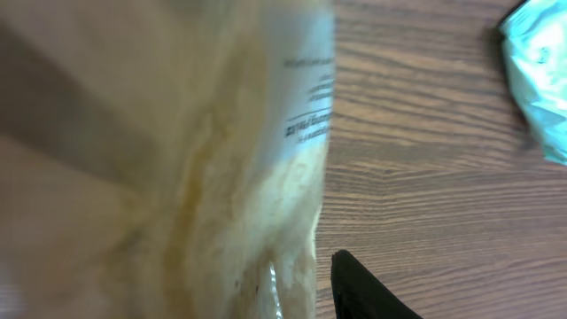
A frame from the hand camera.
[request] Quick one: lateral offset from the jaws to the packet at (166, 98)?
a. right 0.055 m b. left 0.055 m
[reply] b
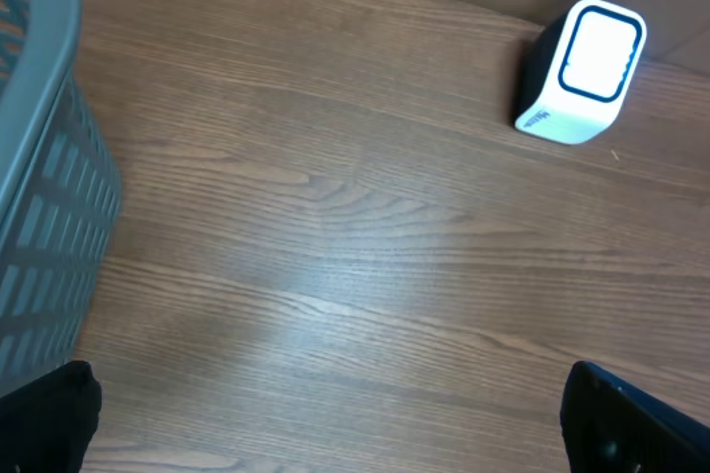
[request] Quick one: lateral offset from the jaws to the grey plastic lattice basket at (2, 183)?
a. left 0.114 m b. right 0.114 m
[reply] a
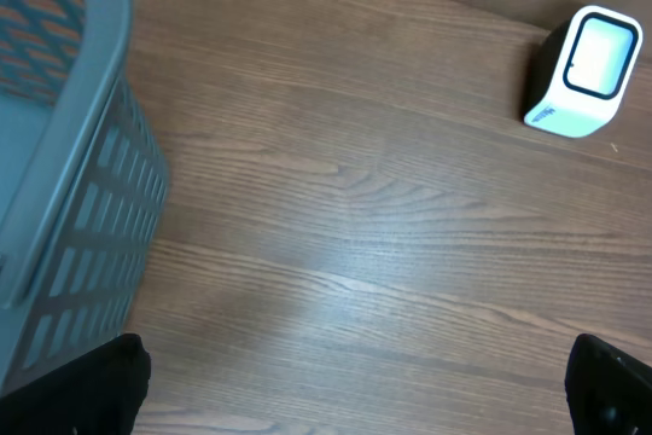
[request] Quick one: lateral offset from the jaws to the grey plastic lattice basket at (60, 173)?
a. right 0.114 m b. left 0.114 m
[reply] b
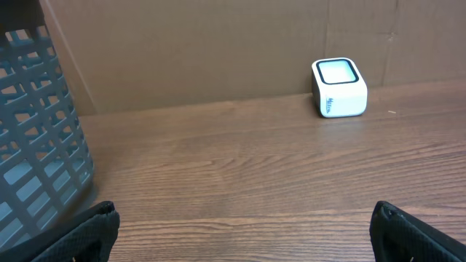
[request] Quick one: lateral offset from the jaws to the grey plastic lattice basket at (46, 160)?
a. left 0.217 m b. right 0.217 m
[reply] a
